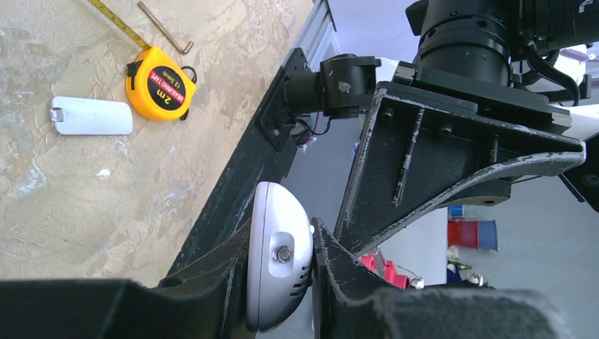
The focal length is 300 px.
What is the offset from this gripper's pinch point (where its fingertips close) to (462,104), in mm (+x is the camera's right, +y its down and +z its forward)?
(86, -58, 0)

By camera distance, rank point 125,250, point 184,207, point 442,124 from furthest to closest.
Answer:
1. point 184,207
2. point 125,250
3. point 442,124

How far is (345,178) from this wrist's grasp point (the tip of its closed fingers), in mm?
625

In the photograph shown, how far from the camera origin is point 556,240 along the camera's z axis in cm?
229.8

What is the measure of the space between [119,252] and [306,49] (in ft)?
1.529

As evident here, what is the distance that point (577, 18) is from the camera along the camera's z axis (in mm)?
165

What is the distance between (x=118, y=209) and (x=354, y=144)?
0.645 metres

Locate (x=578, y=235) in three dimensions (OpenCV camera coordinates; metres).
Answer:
(2.059, 0.477, 2.256)

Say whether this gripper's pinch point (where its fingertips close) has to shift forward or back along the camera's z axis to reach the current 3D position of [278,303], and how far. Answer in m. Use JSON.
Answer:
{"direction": "back", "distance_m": 0.059}

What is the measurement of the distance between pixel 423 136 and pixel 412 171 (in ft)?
0.065

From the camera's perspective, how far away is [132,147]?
26.8 centimetres

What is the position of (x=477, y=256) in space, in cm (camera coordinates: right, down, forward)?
(143.6, 69.4, 248.9)

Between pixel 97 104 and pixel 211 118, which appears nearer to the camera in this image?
pixel 97 104

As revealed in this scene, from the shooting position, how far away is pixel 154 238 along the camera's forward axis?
0.286m

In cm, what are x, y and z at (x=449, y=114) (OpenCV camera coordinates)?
(7.0, -2.8, 14.6)

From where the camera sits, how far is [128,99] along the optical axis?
0.264 meters

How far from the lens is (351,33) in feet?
2.306

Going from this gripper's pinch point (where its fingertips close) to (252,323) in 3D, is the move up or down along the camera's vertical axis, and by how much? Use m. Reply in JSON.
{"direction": "down", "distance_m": 0.021}

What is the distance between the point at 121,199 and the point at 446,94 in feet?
0.852

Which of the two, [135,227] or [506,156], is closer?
[506,156]

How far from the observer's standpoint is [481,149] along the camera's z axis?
0.155 metres

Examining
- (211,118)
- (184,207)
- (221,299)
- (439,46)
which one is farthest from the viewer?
(211,118)

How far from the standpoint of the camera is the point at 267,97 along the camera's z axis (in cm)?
45.6

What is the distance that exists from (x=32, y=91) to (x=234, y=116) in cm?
20.9

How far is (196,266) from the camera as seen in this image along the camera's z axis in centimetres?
9.0

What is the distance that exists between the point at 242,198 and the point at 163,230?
12.3cm

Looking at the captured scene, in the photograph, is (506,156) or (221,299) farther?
(506,156)
